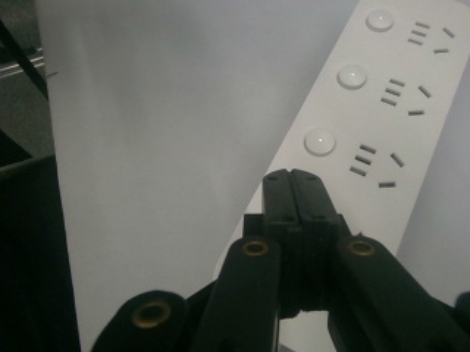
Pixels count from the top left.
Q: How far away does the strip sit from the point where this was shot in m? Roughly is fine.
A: 0.17m.
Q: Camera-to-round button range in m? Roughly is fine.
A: Depth: 0.16m.
